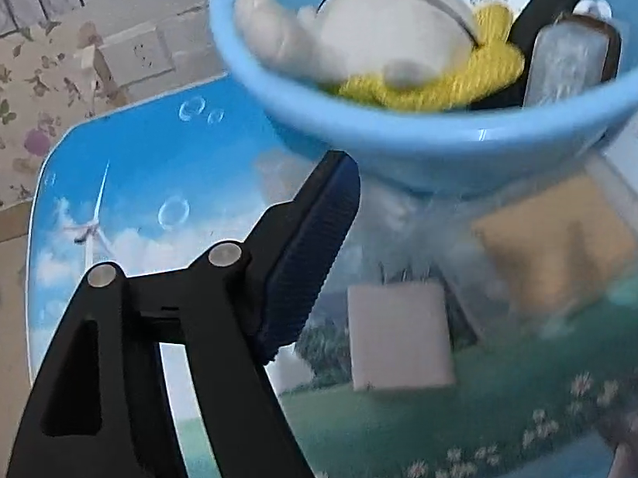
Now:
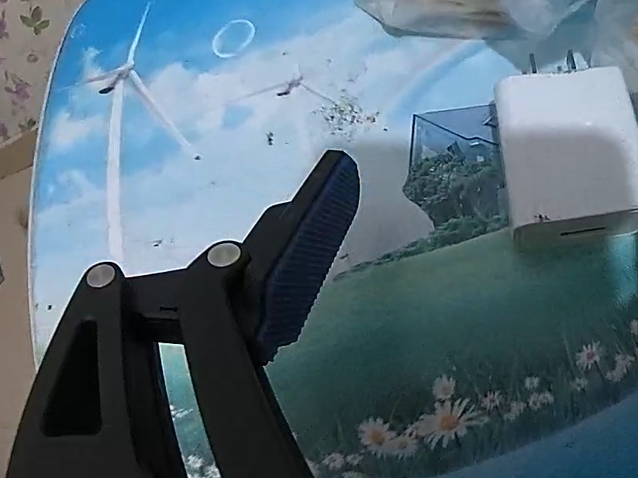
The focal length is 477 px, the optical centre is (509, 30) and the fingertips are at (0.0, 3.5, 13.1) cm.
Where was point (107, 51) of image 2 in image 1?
[76, 205]
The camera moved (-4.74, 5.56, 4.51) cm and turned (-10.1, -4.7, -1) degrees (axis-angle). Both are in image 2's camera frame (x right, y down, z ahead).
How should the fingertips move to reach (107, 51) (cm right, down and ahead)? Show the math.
In image 1: (76, 205)
Lens distortion: too large to triangulate
Estimated depth ≈ 17.2 cm
Right of the camera ≈ -19.8 cm
Down from the camera ≈ 1.0 cm
Offset = (right, down, depth) − fingertips = (-19.8, 1.0, 17.2) − (0.0, 3.5, 13.1) = (-19.8, -2.5, 4.1) cm
Between the fingers? no
